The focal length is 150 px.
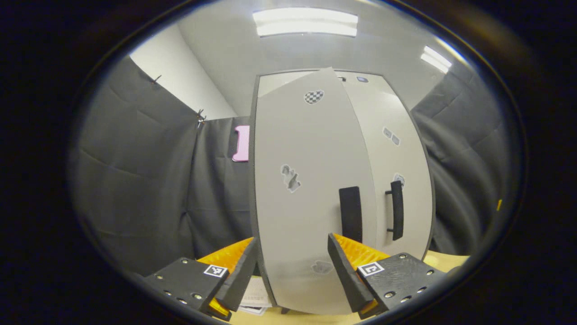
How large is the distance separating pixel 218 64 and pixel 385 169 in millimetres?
2871

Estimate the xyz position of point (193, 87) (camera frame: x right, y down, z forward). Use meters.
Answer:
(-1.420, -1.298, 1.506)

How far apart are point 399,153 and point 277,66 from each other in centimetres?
241.7

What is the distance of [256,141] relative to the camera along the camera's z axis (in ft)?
1.318

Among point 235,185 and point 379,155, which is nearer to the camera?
point 379,155

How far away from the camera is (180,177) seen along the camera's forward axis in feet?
2.352

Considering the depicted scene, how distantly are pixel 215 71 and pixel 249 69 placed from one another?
68.8 centimetres

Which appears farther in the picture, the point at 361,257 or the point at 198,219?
the point at 198,219

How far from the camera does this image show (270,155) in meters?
0.368

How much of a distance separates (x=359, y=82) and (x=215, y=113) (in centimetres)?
242.8

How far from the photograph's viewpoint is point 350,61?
1.527 meters

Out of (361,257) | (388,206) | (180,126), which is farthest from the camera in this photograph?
(180,126)

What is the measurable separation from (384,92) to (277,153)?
508mm

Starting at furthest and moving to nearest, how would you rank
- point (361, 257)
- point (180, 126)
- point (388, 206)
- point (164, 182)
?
point (180, 126) > point (164, 182) > point (388, 206) > point (361, 257)

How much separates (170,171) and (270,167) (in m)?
0.724

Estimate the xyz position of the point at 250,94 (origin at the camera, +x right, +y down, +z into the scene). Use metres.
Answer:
(-0.786, -1.632, 2.597)

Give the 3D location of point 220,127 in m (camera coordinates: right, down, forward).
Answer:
(-0.501, -0.301, 0.946)

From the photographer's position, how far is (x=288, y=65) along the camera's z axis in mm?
1840

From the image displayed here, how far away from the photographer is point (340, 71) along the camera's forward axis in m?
0.467

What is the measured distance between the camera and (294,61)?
1732mm

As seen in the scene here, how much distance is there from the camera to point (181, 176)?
728mm

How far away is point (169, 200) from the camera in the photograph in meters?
0.595

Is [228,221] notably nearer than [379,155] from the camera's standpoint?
No
